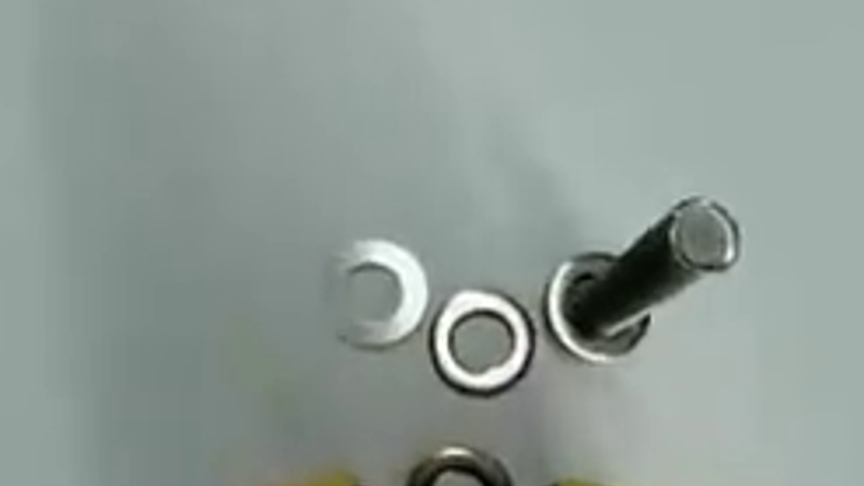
Looking at the picture, what's the actual width of the small washer located at (477, 305) in centimeters?
Answer: approximately 1.9 cm
distance camera the small washer located at (477, 305)
In centimeters, please.
Answer: approximately 13.6 cm
